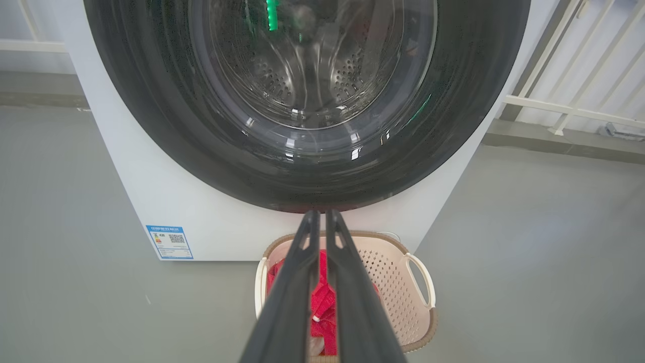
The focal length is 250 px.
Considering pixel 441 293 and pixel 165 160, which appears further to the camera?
pixel 441 293

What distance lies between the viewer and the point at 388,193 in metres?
0.43

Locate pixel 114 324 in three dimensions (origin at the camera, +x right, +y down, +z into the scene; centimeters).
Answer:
(-38.9, 25.0, 43.1)

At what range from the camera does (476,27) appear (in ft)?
0.95

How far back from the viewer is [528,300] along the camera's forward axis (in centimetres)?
66.0

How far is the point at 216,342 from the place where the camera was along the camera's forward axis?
448mm

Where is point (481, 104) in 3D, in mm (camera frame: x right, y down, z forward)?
(220, -120, 333)

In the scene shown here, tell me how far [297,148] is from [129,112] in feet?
0.79

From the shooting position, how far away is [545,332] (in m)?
0.59

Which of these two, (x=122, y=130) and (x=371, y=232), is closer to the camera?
(x=122, y=130)

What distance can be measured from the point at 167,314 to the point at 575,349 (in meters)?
0.96

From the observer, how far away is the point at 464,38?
11.97 inches

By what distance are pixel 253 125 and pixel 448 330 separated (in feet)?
2.00

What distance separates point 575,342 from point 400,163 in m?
0.71

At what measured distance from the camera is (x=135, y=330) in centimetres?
43.2

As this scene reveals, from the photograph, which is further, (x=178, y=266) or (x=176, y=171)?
(x=178, y=266)

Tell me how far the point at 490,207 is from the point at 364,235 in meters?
0.73

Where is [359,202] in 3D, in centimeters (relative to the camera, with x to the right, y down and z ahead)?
(6.5, 2.0, 43.9)

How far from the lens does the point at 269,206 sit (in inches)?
17.03

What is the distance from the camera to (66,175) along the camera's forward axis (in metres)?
0.65

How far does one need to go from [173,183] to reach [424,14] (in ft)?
1.46
